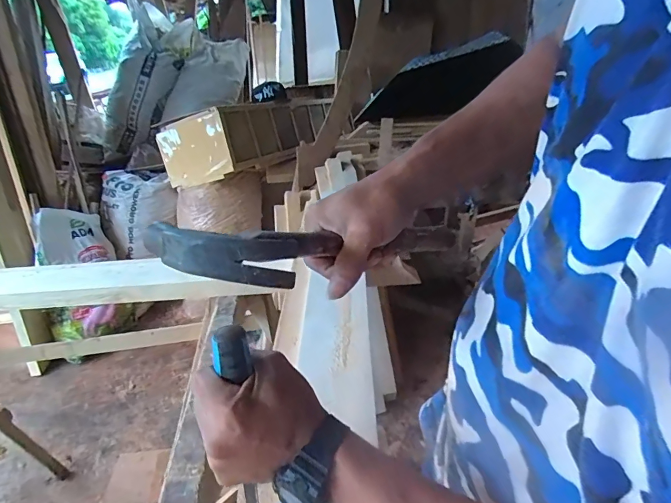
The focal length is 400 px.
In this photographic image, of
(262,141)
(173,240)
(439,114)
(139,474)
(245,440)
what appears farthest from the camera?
(439,114)

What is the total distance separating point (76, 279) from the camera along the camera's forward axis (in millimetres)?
867

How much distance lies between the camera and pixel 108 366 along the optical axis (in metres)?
1.694

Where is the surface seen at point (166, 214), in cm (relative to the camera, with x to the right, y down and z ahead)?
(-85.7, -18.5, 192.1)

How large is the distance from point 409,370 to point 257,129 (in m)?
1.131

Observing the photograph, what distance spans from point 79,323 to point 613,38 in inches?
79.92

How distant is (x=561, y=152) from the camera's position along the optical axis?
0.870 ft

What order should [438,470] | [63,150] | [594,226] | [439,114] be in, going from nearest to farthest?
[594,226] → [438,470] → [439,114] → [63,150]

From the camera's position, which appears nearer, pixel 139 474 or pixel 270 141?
pixel 139 474

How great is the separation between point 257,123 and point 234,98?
88.4cm

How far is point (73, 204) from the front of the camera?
1836mm

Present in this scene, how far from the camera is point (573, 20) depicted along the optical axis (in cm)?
26.2

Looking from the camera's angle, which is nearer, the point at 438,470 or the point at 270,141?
the point at 438,470

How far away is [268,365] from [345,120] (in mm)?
1546

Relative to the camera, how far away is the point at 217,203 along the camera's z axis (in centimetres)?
179.1

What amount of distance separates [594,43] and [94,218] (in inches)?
77.82

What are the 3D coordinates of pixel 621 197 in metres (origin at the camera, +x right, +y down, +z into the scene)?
(0.136, -0.026, 0.207)

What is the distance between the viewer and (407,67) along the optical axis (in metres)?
1.378

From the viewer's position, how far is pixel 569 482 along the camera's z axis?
0.260 metres

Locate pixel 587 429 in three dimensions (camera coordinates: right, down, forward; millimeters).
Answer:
(136, 97, 234)

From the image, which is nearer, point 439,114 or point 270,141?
point 270,141

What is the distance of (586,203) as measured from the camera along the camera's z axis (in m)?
0.227

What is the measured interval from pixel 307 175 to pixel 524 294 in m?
1.448
